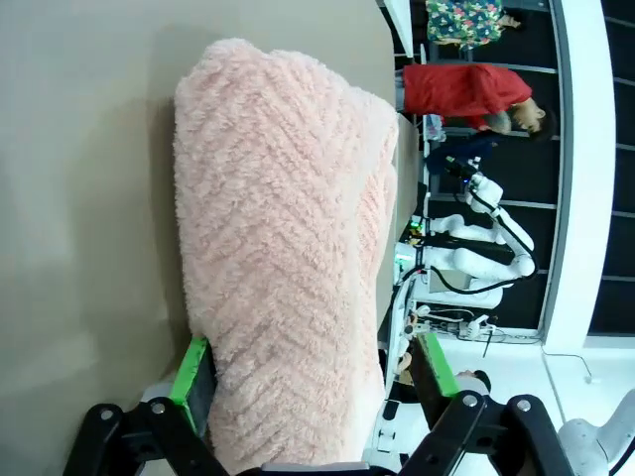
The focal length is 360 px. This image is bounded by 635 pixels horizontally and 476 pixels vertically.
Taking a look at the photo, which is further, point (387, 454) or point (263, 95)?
point (387, 454)

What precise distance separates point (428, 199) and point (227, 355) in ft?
14.904

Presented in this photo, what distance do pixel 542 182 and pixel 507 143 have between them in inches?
26.41

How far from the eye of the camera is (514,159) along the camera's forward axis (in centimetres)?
390.4

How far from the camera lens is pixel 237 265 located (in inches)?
4.78

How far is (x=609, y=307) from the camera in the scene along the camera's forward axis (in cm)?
370.9

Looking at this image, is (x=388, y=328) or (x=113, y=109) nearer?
(x=113, y=109)

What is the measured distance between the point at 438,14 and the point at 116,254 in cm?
280.7

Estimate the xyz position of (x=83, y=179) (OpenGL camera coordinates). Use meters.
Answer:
(-0.075, 0.021, -0.098)

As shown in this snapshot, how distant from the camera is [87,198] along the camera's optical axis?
0.329ft

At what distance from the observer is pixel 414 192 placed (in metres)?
2.375

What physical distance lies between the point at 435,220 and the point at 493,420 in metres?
2.631

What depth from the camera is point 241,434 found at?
13.9 cm

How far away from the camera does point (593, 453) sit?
0.507 metres

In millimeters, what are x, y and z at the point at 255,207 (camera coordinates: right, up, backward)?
(-20, 12, -117)

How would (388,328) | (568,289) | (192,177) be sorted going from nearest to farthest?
(192,177) → (388,328) → (568,289)

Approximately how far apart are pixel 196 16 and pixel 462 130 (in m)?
4.486

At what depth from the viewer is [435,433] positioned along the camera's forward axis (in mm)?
85

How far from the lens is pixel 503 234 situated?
1565mm

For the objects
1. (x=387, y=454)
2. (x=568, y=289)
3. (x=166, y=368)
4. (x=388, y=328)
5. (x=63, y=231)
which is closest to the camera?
(x=63, y=231)

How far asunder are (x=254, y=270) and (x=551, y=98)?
15.655 feet

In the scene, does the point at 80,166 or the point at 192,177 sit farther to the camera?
the point at 192,177

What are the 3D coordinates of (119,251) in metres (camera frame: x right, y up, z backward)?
(-0.071, -0.003, -0.116)
